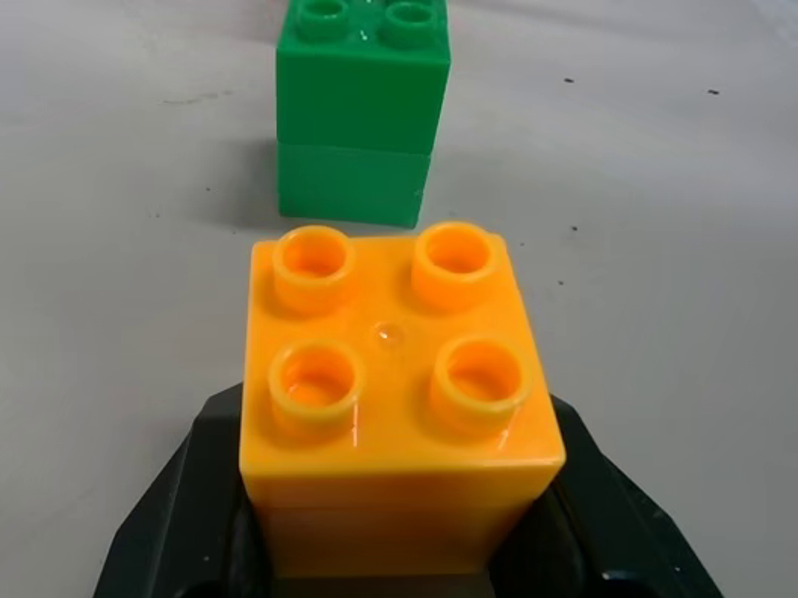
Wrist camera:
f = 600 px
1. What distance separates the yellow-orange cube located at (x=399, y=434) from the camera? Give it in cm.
Around 6.4cm.
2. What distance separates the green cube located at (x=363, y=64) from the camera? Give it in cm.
Around 10.7cm.
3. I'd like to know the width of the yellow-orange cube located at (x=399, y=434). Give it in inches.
Around 1.4in.
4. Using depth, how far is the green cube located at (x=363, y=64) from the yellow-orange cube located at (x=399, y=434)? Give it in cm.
Around 7.5cm.
